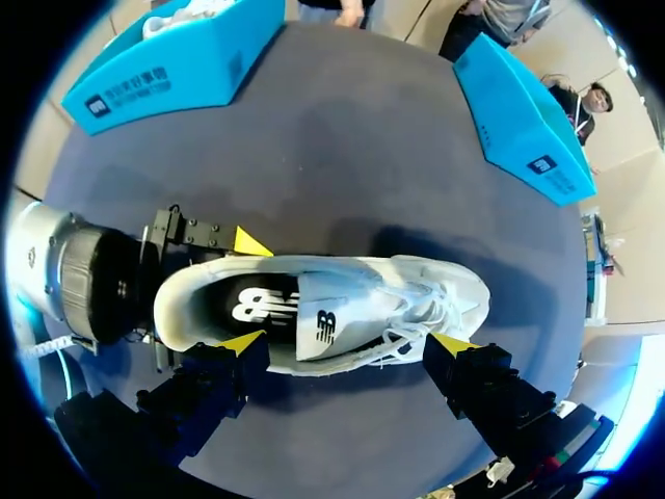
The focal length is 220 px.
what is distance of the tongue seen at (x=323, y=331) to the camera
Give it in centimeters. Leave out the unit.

11.5

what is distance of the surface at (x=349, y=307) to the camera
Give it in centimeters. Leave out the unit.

12.3

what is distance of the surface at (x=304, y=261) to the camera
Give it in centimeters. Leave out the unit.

12.2

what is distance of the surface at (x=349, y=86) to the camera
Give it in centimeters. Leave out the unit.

25.3

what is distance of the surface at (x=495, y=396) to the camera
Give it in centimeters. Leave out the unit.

4.6

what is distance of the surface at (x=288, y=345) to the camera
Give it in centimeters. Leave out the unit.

15.9

